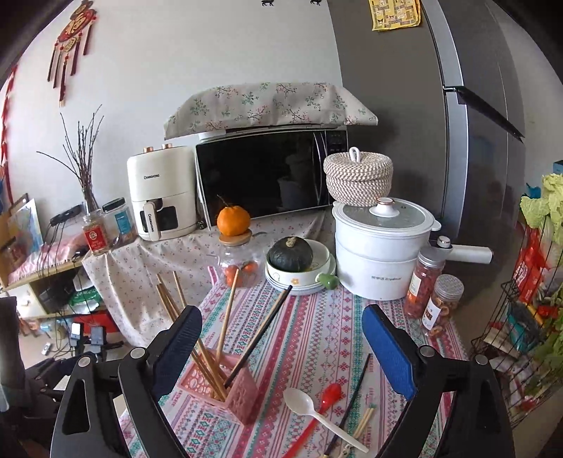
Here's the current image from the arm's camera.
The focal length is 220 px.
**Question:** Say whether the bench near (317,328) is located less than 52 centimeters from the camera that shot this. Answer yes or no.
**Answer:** Yes.

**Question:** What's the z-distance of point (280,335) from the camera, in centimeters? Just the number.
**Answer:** 39.2

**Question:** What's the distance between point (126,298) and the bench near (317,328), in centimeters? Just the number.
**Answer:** 64.8

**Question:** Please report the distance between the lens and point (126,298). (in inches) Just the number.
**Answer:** 23.6

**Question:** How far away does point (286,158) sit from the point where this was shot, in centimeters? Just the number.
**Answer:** 57.1

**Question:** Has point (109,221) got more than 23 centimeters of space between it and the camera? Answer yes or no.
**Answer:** Yes.

